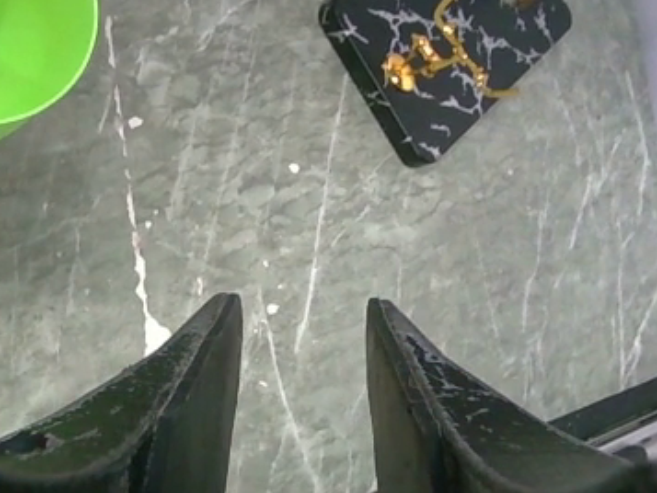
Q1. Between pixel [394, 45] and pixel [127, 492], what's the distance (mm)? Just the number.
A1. 488

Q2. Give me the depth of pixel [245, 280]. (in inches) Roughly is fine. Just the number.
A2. 18

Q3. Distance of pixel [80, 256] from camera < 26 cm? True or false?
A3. false

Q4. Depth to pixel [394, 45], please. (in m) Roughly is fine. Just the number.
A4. 0.52

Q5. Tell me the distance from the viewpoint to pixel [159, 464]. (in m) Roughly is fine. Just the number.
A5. 0.08

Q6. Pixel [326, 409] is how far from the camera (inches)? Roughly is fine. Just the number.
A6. 19

